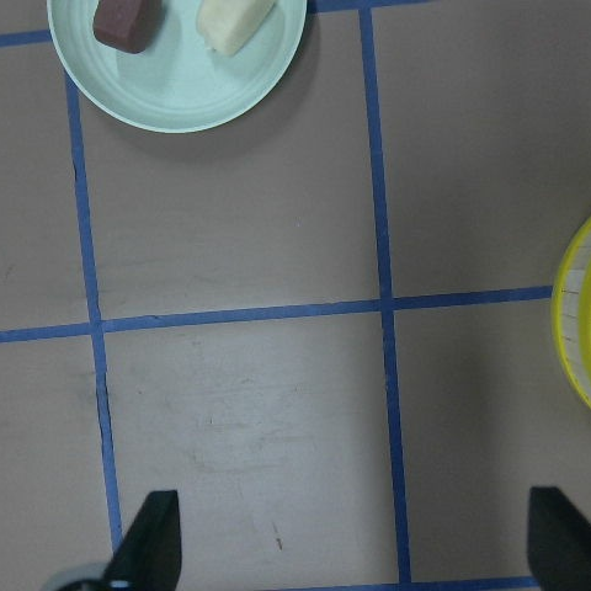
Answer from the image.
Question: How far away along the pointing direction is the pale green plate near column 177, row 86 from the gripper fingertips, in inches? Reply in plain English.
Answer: The forward distance from the fingertips along the gripper's axis to the pale green plate near column 177, row 86 is 12.4 in.

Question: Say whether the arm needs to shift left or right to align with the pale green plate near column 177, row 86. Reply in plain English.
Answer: The side of the gripper that the pale green plate near column 177, row 86 is on is the left.

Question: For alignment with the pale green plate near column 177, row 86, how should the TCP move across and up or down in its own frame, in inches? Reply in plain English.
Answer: To center the pale green plate near column 177, row 86 on the tool axis, the gripper moves 4.5 in left and 7.6 in up.

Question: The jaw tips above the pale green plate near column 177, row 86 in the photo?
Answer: No.

